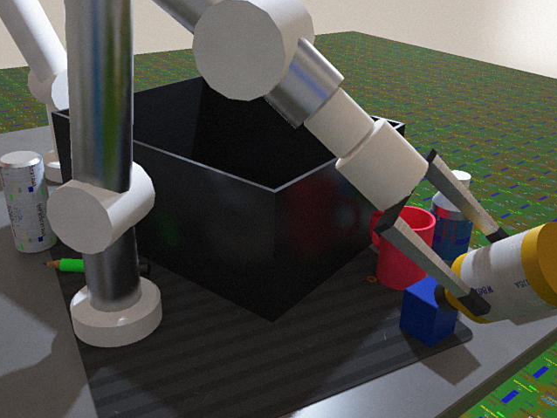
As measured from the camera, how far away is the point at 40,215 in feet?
2.519

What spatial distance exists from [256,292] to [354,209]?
0.600ft

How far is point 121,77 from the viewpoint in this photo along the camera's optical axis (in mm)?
510

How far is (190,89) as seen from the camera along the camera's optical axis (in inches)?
39.07

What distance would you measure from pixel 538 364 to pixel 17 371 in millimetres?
1541

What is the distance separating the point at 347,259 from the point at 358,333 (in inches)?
5.84

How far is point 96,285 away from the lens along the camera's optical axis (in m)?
0.608

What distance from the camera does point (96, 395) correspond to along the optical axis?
56.1 centimetres

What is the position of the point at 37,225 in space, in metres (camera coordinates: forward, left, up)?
(0.771, 0.322, -0.022)

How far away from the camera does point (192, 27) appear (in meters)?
0.443

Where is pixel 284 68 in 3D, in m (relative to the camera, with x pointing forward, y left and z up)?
(0.416, -0.004, 0.104)

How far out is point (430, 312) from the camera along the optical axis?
61.0cm

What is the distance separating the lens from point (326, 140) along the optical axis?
45.5 centimetres

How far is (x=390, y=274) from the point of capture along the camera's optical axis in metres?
0.722

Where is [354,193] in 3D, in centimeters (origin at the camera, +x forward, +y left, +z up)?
(73.4, -10.0, 2.1)

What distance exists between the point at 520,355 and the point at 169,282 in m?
0.433
